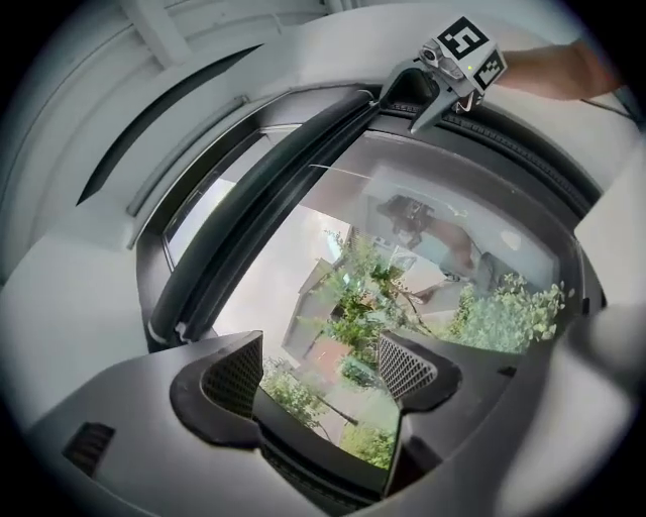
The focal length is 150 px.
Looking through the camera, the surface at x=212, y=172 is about 23 in away.
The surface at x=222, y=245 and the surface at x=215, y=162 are 28 in apart.
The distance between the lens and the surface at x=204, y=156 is 21 in.
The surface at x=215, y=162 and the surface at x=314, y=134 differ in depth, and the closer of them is the surface at x=314, y=134.
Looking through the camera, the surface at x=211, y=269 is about 8 in away.
